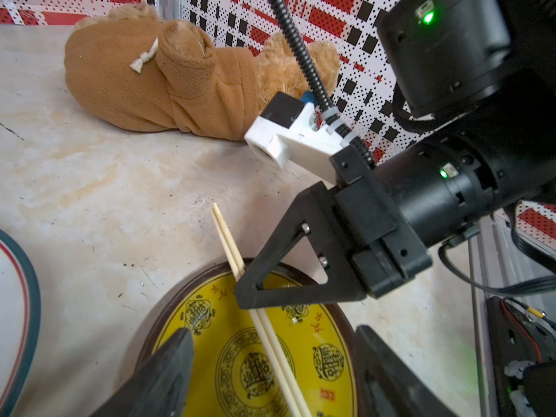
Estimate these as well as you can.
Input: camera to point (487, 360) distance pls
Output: I'd say 227mm.
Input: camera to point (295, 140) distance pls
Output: I'd say 161mm.
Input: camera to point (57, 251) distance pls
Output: I'd say 166mm.
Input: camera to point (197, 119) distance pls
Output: I'd say 259mm.
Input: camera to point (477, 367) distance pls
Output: I'd say 221mm.
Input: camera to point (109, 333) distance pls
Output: I'd say 149mm.
